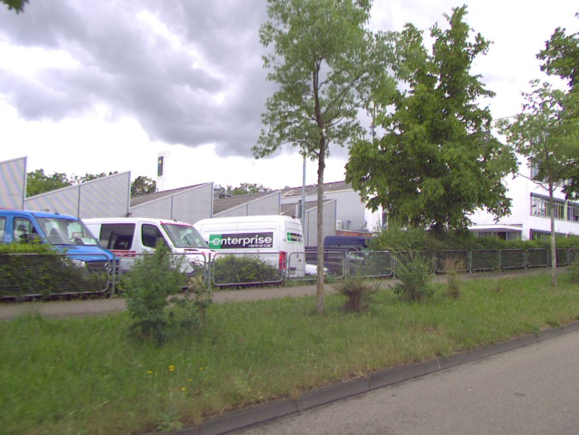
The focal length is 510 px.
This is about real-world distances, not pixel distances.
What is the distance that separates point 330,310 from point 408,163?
15558 mm

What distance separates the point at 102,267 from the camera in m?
10.5

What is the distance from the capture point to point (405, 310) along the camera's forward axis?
27.1 ft

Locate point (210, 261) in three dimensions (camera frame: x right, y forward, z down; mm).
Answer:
(-1944, 12326, 1034)

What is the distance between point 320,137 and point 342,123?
0.66m

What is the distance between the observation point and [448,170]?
20721 millimetres

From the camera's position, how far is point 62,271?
9961 millimetres

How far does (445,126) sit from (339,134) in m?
14.3

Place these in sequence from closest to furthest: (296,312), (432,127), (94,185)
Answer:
1. (296,312)
2. (432,127)
3. (94,185)

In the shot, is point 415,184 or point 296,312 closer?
point 296,312

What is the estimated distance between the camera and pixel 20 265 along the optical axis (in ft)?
30.8

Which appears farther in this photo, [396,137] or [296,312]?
[396,137]

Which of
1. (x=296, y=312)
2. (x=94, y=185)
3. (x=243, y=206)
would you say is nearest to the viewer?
(x=296, y=312)

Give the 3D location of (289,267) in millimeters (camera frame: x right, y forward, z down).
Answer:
(-8, 14054, 1320)

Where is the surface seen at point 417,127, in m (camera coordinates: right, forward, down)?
(4.70, 19.08, -3.18)

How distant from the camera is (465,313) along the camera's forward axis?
8554 mm

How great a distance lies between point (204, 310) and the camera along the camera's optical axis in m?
7.19

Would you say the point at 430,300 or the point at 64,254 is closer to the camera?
the point at 430,300

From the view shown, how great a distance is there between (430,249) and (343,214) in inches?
2231

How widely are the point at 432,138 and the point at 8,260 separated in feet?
56.1

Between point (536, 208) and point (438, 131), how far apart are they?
1526 inches

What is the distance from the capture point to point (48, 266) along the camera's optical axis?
978 centimetres

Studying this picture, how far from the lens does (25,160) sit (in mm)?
41251
